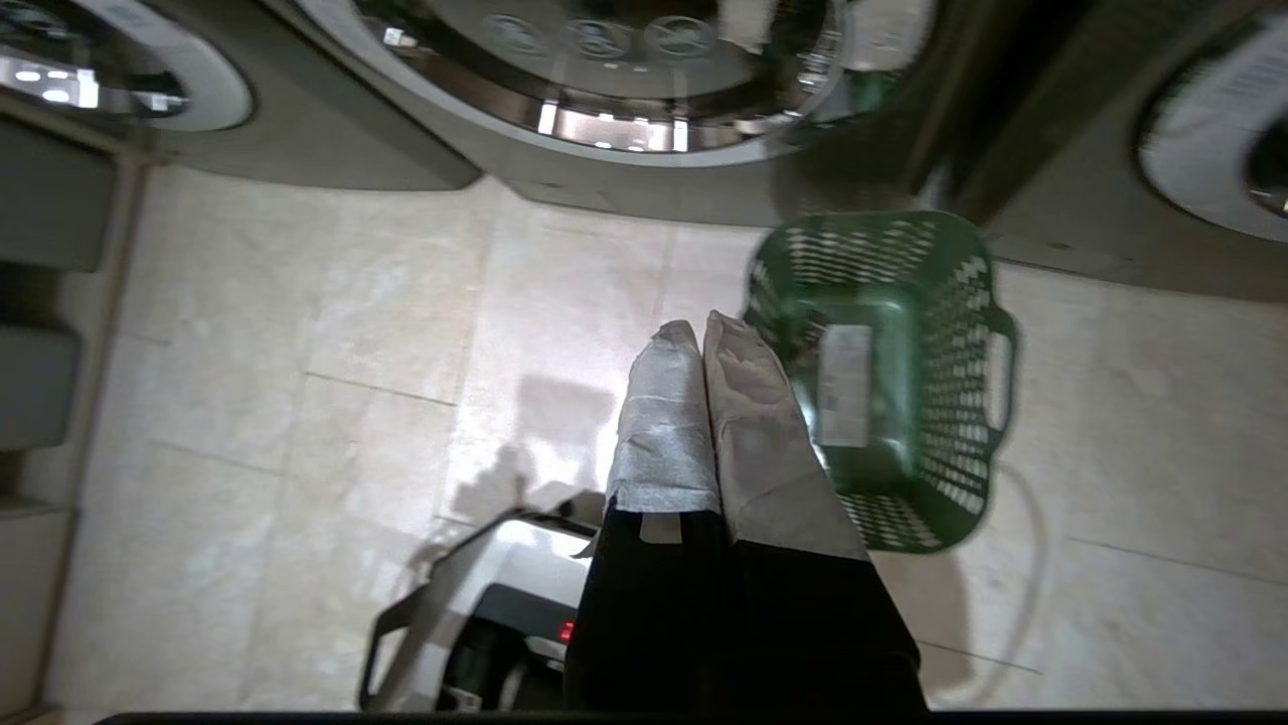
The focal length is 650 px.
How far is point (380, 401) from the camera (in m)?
1.229
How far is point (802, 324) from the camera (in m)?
1.054
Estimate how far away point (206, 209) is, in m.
1.356
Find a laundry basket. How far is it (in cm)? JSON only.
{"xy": [878, 318], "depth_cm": 102.8}
